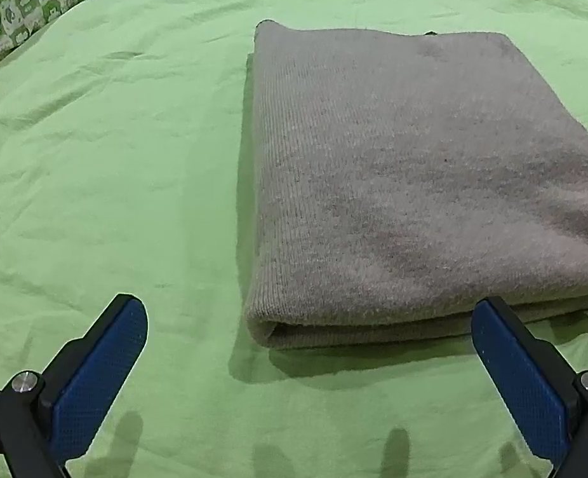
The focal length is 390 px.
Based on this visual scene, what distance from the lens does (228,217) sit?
0.233m

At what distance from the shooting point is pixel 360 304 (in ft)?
0.505

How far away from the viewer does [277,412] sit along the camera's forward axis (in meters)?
0.164

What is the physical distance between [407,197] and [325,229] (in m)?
0.042

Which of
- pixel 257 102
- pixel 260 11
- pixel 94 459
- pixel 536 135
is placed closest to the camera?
pixel 94 459

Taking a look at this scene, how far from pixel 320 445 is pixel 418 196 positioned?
0.121 meters

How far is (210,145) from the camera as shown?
27.5 centimetres

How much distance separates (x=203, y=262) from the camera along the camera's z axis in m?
0.213

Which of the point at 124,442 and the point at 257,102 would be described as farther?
the point at 257,102

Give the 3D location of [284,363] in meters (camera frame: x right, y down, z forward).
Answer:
(-0.005, 0.059, 0.178)

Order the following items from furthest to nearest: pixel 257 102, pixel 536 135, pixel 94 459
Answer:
pixel 257 102, pixel 536 135, pixel 94 459

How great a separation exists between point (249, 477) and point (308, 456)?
1.06 inches

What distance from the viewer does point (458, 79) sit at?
23.3 cm

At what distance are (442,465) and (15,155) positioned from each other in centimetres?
37.5

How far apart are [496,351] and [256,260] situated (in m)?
0.104

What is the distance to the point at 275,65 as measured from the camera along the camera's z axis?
25.7 cm

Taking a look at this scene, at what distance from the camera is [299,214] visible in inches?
6.65

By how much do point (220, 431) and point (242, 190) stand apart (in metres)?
0.147

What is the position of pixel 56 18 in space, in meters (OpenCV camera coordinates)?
(-0.381, -0.327, 0.461)

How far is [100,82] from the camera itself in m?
0.341

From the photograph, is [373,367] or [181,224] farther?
[181,224]

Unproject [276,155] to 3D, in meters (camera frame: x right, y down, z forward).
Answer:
(-0.009, -0.041, 0.191)

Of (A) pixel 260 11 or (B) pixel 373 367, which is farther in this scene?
(A) pixel 260 11
